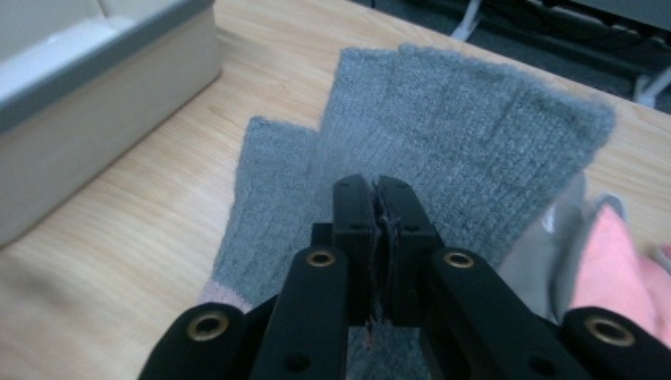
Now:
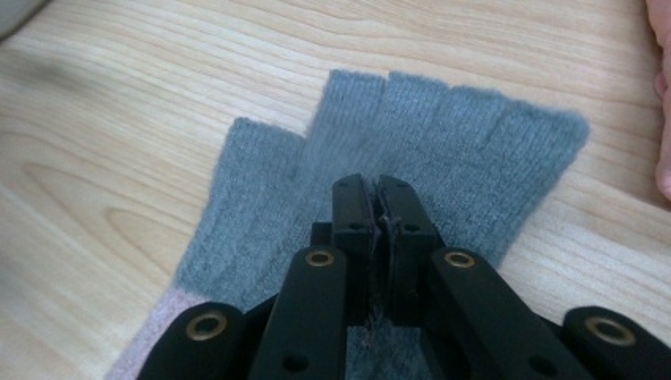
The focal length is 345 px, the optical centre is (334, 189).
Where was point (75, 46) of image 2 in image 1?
[66, 261]
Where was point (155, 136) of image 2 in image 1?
[121, 361]
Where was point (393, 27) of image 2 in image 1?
hidden
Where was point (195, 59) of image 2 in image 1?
[163, 289]
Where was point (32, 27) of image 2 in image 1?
[33, 237]
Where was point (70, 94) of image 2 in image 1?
[55, 309]
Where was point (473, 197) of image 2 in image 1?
moved
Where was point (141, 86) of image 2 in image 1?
[116, 309]
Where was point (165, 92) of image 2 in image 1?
[135, 318]
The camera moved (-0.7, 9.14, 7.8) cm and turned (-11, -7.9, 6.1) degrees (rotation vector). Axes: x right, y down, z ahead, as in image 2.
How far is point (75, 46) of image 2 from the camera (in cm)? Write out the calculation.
Match in image 1: (66, 261)
Lens distortion: small
Corrected for the turn = (66, 261) rotated by (11, 7.9, -6.1) degrees = (146, 213)
Parallax in y = 213 - 46 = 167 px
Pixels from centre = 213 - 189 = 24 px
Depth = (focal length * move down - pixels from centre * move ahead) / parallax = (345 * 9.14 - 24 * 7.8) / 167 = (3153.3 - 187.2) / 167 = 2966.1 / 167 = 17.8 cm
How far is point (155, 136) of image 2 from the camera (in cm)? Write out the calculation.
Match in image 1: (121, 361)
Lens distortion: small
Corrected for the turn = (121, 361) rotated by (11, 7.9, -6.1) degrees = (208, 293)
Parallax in y = 293 - 136 = 157 px
Pixels from centre = 293 - 189 = 104 px
Depth = (focal length * move down - pixels from centre * move ahead) / parallax = (345 * 9.14 - 104 * 7.8) / 157 = (3153.3 - 811.2) / 157 = 2342.1 / 157 = 14.9 cm
